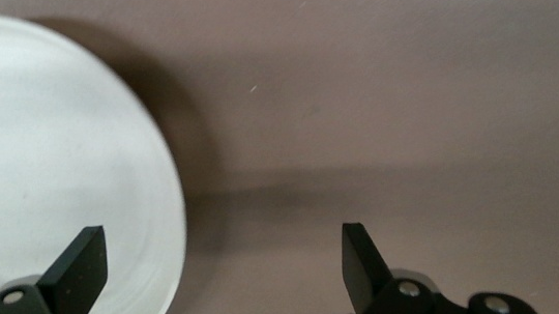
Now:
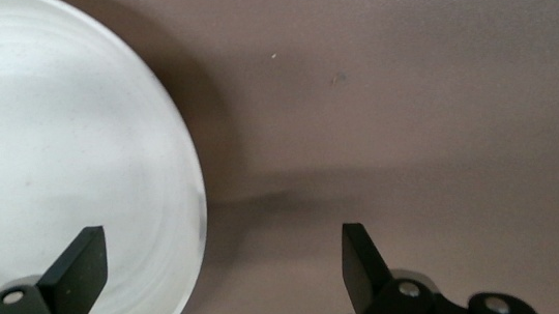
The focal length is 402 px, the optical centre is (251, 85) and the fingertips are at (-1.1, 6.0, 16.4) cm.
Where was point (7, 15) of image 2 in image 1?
[10, 43]
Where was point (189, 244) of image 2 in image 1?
[174, 243]
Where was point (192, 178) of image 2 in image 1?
[173, 185]
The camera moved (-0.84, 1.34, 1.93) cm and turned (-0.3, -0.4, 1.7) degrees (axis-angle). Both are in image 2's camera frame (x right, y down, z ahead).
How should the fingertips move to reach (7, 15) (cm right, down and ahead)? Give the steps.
In image 1: (10, 43)
Lens distortion: small
With the camera's turn undone = (10, 43) rotated by (0.3, 0.4, -1.7) degrees = (13, 48)
Shift in y = 48 - 15 = 33 px
Pixels from centre = 48 - 85 = -37 px
Depth = (focal length · move down - pixels from centre · move ahead) / shift = (402 · 1.34 - (-37) · 1.93) / 33 = (538.68 - (-71.41)) / 33 = 610.09 / 33 = 18.5 cm
Right of the camera = (x - centre x) · depth / focal length = (7 - 251) · 18.5 / 402 = -11.2 cm
Down from the camera = (y - centre y) · depth / focal length = (15 - 85) · 18.5 / 402 = -3.2 cm
Offset = (right, down, depth) - fingertips = (-11.2, -3.2, 18.5) - (-1.1, 6.0, 16.4) = (-10.1, -9.2, 2.1) cm
Would the fingertips close on that exact spot? no
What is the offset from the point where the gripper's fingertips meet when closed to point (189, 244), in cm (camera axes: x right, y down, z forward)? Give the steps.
In image 1: (174, 243)
Lens distortion: small
With the camera's turn undone = (174, 243) rotated by (0.3, 0.4, -1.7) degrees = (182, 243)
Shift in x = 182 - 189 = -7 px, too small to triangulate
Estimated depth ≈ 19.0 cm
Right of the camera = (x - centre x) · depth / focal length = (189 - 251) · 19.0 / 402 = -2.9 cm
Down from the camera = (y - centre y) · depth / focal length = (244 - 85) · 19.0 / 402 = 7.5 cm
Offset = (right, down, depth) - fingertips = (-2.9, 7.5, 19.0) - (-1.1, 6.0, 16.4) = (-1.8, 1.5, 2.6) cm
Would the fingertips close on that exact spot? no
